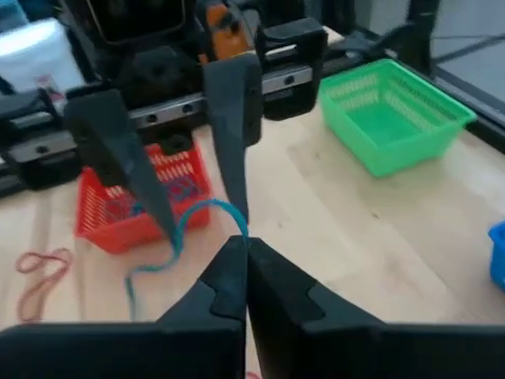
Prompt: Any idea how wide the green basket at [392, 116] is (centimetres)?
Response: 15.3 cm

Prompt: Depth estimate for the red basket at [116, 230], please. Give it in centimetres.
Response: 35.7 cm

